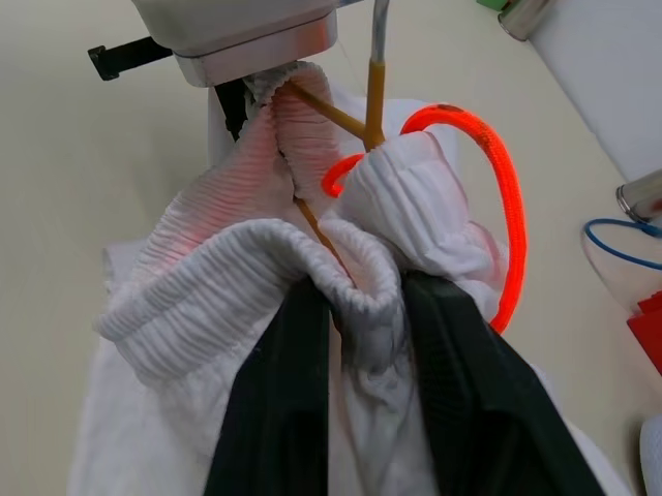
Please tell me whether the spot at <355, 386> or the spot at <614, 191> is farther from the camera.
The spot at <614, 191> is the more distant one.
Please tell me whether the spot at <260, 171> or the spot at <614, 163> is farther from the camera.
The spot at <614, 163> is the more distant one.
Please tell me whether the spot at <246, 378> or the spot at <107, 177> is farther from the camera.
The spot at <107, 177> is the more distant one.
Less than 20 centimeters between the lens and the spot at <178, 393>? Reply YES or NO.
YES
